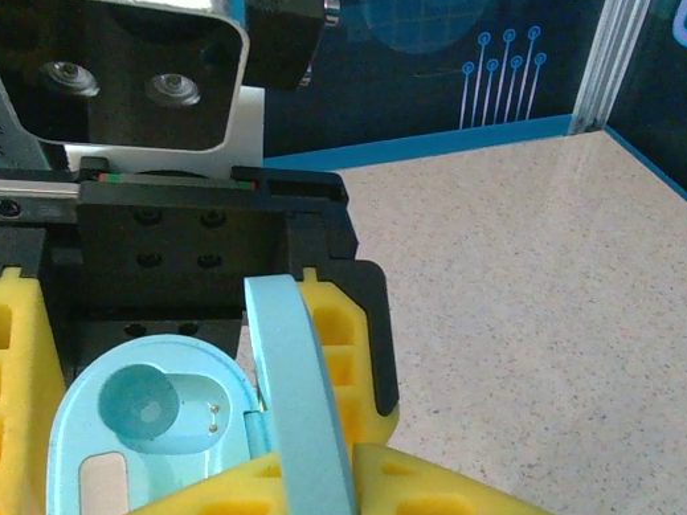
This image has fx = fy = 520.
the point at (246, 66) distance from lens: 108 mm
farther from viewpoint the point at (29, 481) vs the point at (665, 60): the point at (665, 60)
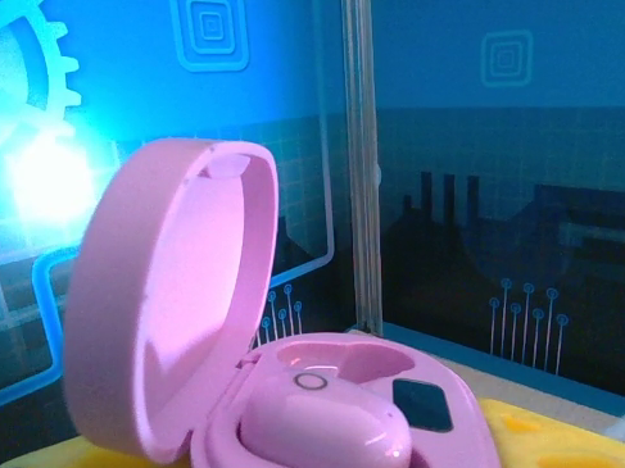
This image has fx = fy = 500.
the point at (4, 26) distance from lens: 513 mm
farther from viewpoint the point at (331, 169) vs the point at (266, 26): the point at (331, 169)
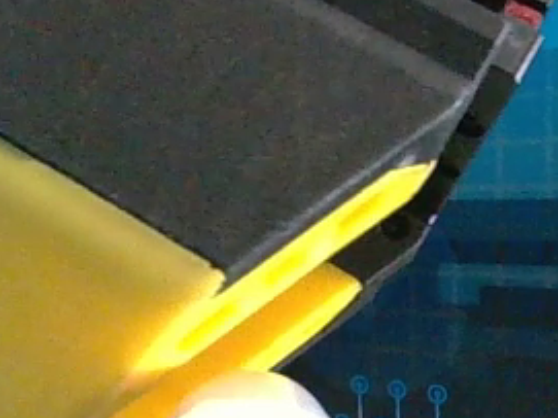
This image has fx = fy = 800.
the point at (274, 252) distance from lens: 82 mm
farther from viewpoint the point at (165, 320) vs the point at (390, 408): the point at (390, 408)
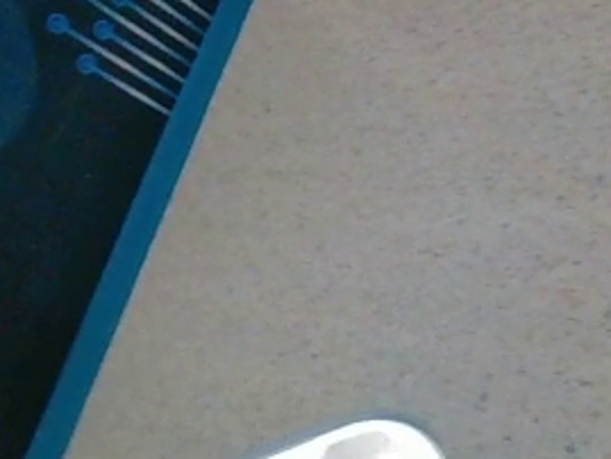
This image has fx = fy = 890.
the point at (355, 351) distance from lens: 582 mm
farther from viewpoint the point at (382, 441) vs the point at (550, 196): the point at (550, 196)
